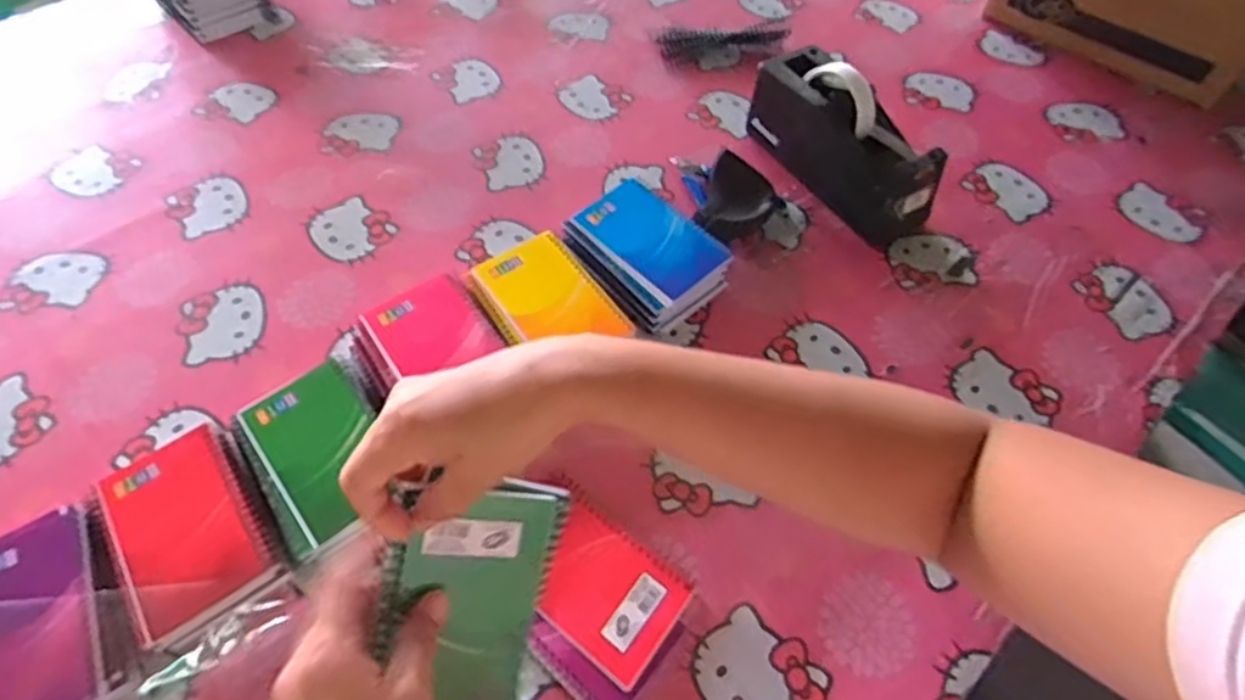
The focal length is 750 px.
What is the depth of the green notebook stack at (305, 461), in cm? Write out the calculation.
Opposite edges: (289, 382), (352, 532)
Physical size ≈ 12.2 cm
Apparent size = √((352 - 289)² + (532 - 382)²) = 163 px
Depth = focal length × physical size / apparent size = 750 × 12.2 / 163 = 56.1 cm
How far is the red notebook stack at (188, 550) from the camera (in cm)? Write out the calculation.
Opposite edges: (141, 456), (216, 617)
Physical size ≈ 12.5 cm
Apparent size = √((216 - 141)² + (617 - 456)²) = 178 px
Depth = focal length × physical size / apparent size = 750 × 12.5 / 178 = 52.7 cm
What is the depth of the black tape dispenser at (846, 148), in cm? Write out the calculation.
Opposite edges: (761, 64), (928, 218)
Physical size ≈ 22.5 cm
Apparent size = √((928 - 761)² + (218 - 64)²) = 227 px
Depth = focal length × physical size / apparent size = 750 × 22.5 / 227 = 74.3 cm
